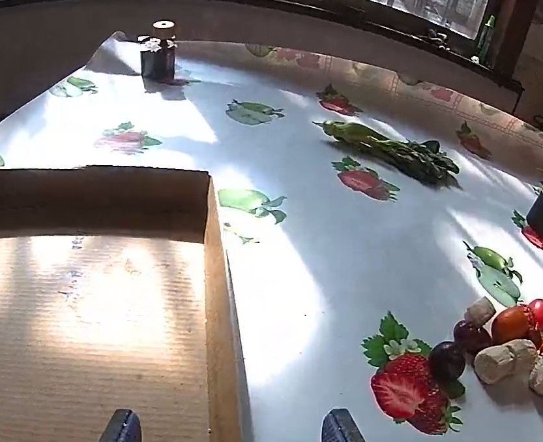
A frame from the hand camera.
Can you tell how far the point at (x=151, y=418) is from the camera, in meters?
Roughly 0.180 m from the viewpoint.
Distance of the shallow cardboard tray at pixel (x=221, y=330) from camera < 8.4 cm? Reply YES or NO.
NO.
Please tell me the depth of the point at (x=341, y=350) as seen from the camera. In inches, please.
The camera is 9.7 in from the point at (x=341, y=350).
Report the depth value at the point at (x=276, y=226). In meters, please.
I'd say 0.339 m.
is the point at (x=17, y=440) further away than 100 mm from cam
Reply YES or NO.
YES.
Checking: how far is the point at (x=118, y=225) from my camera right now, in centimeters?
The point at (x=118, y=225) sits about 29.5 cm away.
